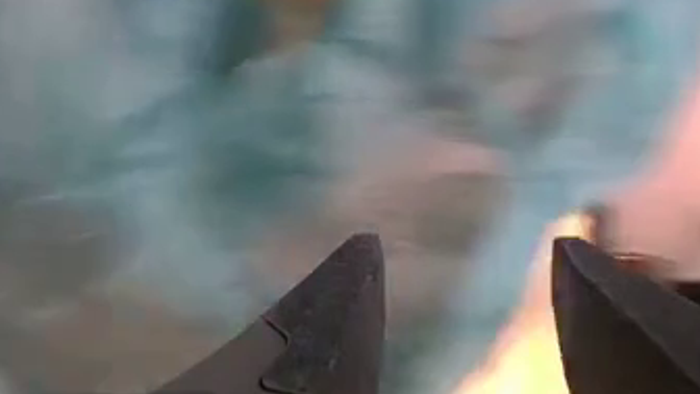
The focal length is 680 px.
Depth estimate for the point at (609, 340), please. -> 8.1 cm.
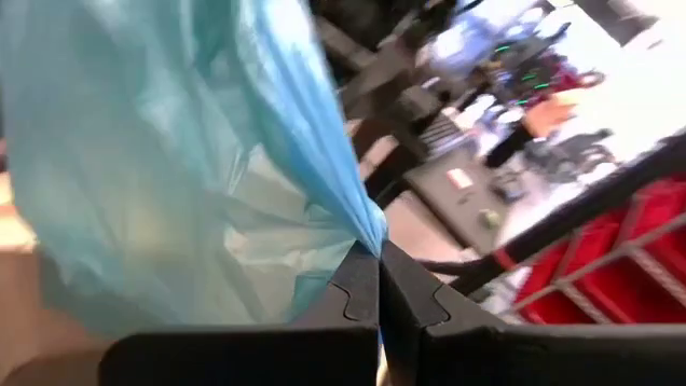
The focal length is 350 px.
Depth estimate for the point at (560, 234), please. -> 61.4 cm.
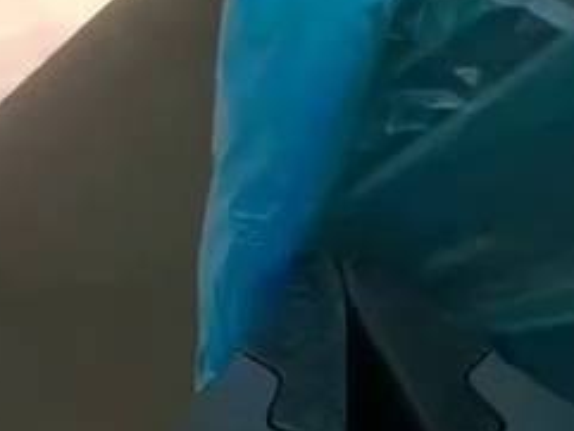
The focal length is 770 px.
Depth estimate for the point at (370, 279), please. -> 9.5 cm.
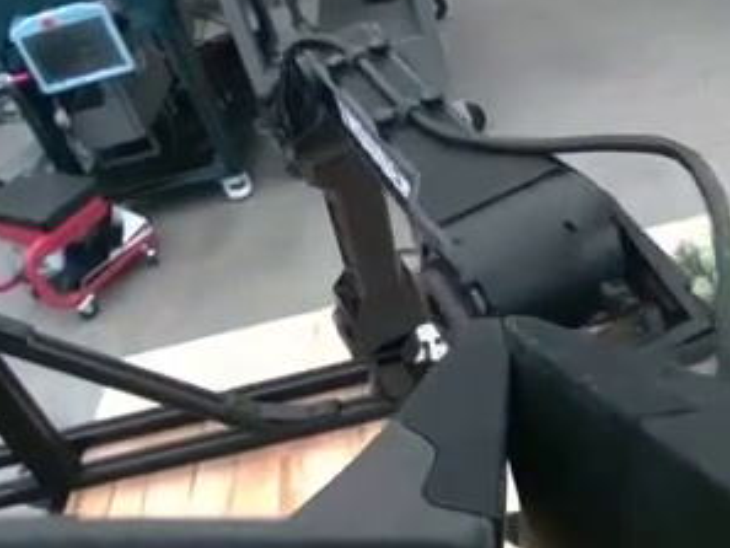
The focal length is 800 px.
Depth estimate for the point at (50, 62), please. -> 240.7 cm.
